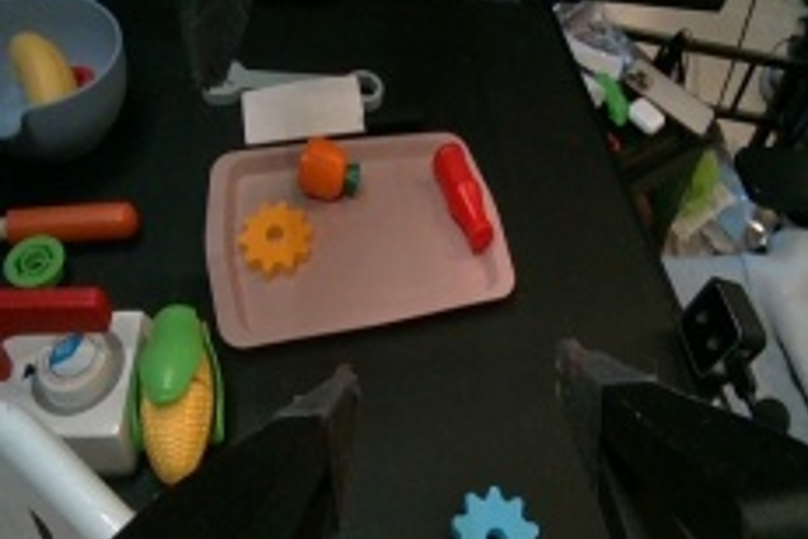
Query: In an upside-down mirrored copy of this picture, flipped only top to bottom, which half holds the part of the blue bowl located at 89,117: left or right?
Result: left
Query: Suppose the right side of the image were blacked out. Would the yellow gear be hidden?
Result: no
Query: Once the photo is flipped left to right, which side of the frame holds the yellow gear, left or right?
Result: right
